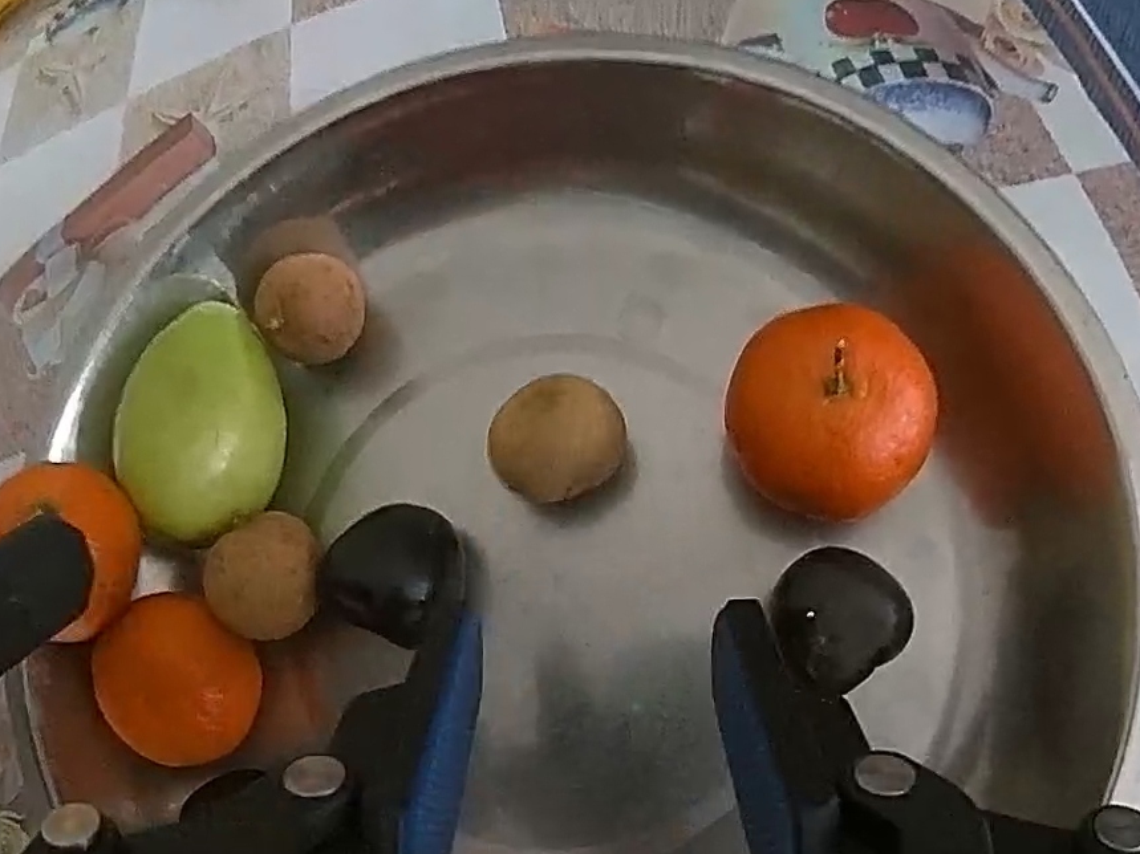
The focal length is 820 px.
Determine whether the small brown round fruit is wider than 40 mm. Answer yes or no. No
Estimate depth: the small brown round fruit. About 153 mm
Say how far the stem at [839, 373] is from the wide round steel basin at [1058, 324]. About 46 mm
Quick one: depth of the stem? About 135 mm
